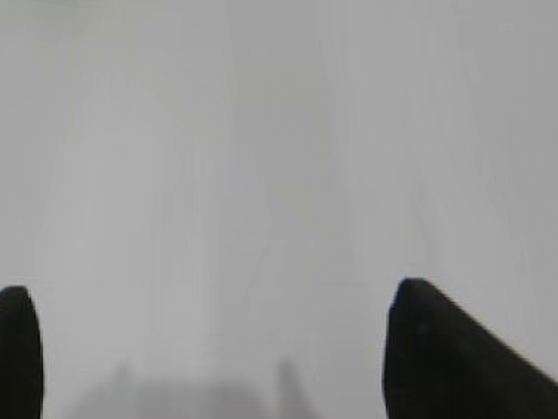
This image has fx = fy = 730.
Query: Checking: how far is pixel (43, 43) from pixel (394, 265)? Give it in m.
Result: 0.208 m
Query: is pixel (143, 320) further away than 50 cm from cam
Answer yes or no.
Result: no
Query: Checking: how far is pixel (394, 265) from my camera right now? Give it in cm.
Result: 30.2 cm
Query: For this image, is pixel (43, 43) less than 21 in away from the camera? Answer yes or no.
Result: yes
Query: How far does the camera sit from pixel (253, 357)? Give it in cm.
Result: 27.7 cm
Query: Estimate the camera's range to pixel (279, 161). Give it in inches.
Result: 12.9 in
